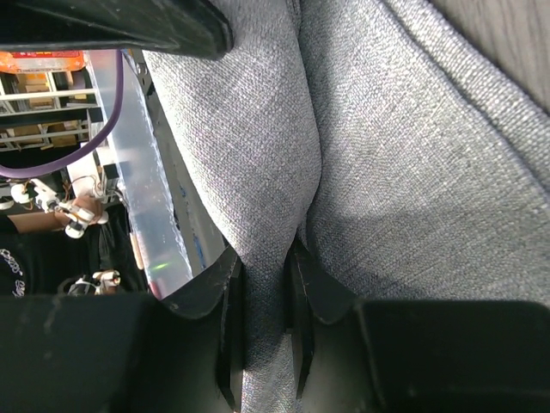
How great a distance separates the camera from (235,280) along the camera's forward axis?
0.309 feet

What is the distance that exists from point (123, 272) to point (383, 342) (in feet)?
3.20

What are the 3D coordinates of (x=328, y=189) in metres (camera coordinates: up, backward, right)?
(0.006, -0.124, 0.019)

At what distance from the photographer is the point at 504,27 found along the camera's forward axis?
0.07 metres

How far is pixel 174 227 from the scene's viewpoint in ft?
1.14

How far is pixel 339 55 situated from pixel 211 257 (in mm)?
202

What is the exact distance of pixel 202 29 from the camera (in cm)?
8.7

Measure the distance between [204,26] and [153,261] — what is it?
1.684 ft

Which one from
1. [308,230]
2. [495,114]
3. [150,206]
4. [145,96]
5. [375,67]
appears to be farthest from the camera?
[150,206]

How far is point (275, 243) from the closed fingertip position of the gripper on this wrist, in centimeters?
3.5

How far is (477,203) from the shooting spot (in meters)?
0.08

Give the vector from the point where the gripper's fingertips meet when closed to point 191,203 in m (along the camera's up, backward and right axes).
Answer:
(0.020, -0.131, -0.068)

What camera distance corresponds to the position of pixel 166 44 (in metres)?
0.09

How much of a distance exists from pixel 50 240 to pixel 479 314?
1005 mm

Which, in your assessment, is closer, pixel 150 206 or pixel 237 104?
pixel 237 104

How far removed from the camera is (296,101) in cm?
10.5

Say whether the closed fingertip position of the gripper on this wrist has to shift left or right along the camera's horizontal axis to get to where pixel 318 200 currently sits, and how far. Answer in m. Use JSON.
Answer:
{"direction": "right", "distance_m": 0.019}

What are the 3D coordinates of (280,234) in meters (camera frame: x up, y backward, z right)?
(-0.010, -0.115, 0.001)

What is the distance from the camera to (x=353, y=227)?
11.8cm

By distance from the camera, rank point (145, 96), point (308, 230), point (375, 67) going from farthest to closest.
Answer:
point (145, 96) → point (308, 230) → point (375, 67)

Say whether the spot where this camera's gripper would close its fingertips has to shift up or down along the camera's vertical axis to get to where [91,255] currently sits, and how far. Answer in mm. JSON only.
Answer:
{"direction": "down", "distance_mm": 116}

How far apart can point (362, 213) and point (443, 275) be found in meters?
0.03

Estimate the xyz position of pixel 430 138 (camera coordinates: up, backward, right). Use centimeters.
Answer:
(1.7, -8.4, 3.9)

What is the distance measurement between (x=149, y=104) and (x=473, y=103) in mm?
294

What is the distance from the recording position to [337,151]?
11.5cm

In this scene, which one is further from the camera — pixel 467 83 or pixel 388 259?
pixel 388 259
